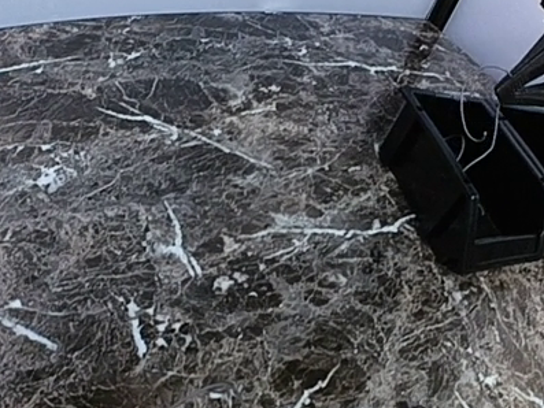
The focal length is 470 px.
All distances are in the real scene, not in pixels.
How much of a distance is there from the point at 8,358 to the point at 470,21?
2.995ft

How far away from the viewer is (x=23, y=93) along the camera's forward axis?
1.284 ft

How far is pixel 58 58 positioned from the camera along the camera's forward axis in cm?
43.8

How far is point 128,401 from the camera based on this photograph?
0.837ft

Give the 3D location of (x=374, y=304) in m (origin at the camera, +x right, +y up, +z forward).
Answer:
(0.079, -0.078, 0.353)

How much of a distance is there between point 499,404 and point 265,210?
0.249 m

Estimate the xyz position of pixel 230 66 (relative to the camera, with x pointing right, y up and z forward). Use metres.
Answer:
(-0.046, 0.154, 0.511)

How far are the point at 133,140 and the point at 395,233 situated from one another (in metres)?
0.244

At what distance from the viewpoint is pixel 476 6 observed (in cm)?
79.7

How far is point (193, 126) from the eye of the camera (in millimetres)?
428

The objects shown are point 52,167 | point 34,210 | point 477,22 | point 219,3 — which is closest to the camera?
point 34,210

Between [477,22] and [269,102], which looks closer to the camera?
[269,102]

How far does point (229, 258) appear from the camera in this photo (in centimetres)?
34.4

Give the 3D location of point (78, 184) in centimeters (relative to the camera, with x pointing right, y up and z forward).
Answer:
(-15.1, 1.5, 34.8)

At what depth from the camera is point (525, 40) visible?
0.731 metres

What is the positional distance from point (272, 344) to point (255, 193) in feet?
0.445

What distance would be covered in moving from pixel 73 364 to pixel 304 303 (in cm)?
16.7

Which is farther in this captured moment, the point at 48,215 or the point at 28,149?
the point at 28,149

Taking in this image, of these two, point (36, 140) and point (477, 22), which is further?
point (477, 22)

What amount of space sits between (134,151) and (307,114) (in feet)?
0.634

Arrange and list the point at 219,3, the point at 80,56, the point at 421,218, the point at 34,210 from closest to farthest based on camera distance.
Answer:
the point at 34,210
the point at 421,218
the point at 80,56
the point at 219,3

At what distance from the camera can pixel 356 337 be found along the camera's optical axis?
0.329 metres

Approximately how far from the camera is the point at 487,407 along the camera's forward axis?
314mm
